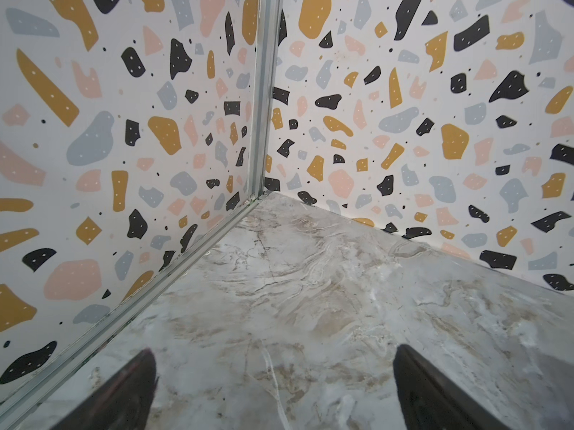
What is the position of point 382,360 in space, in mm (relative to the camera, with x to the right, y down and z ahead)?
(113, 162, 287)

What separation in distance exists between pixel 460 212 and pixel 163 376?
0.552m

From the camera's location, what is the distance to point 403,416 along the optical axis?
0.087m

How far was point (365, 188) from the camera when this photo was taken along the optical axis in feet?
1.765

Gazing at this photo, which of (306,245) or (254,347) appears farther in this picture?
(306,245)

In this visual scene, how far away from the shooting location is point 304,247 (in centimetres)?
43.5

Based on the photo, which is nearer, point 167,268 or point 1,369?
point 1,369

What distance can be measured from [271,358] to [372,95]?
0.442 m

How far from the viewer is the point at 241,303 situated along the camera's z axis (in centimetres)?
31.9

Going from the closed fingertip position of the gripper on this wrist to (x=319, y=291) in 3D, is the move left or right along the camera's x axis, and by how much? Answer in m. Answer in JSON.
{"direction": "right", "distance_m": 0.053}

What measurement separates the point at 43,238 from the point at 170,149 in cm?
18.1

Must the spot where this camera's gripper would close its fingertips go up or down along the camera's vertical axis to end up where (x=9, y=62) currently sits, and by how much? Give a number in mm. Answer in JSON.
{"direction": "up", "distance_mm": 166}

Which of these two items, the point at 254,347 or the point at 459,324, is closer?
the point at 254,347

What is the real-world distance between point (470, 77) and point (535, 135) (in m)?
0.132

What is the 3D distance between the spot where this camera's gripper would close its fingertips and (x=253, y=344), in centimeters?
20.7

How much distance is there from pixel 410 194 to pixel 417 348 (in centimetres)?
29.3

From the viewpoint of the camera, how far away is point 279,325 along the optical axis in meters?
0.301

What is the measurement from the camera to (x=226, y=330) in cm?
28.4

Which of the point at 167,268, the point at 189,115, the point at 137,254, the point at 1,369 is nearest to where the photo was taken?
the point at 1,369

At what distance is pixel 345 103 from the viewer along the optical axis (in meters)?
0.483

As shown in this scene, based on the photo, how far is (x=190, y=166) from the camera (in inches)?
15.69

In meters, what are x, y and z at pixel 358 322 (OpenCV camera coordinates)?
(0.095, 0.136, 0.325)

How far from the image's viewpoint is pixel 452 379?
28.3 centimetres

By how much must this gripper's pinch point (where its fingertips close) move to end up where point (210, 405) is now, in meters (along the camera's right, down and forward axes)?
(-0.068, 0.116, 0.128)

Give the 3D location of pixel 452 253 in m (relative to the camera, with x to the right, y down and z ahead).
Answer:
(0.347, 0.078, 0.526)

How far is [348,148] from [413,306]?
0.994 ft

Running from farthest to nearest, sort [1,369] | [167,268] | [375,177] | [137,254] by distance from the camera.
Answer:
1. [375,177]
2. [167,268]
3. [137,254]
4. [1,369]
